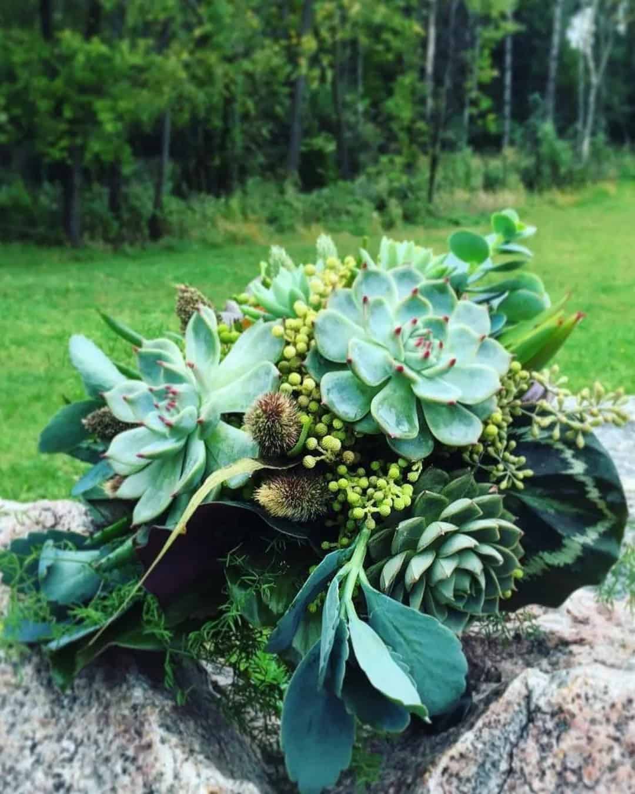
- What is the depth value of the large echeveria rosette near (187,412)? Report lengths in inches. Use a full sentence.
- The range from the camera to the large echeveria rosette near (187,412) is 30.9 inches.
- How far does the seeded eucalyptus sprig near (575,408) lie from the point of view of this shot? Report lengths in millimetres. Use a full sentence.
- The seeded eucalyptus sprig near (575,408) sits 842 millimetres from the camera.
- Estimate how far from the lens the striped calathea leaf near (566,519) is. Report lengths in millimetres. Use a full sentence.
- The camera is separated from the striped calathea leaf near (566,519) by 845 millimetres.
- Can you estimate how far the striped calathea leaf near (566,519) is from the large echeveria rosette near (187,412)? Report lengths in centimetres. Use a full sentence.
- The distance of the large echeveria rosette near (187,412) from the striped calathea leaf near (566,519) is about 23.4 centimetres.
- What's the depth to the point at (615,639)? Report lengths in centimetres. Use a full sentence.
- The z-distance from the camera to the point at (615,639) is 89.1 centimetres.
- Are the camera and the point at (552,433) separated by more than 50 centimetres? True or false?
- true
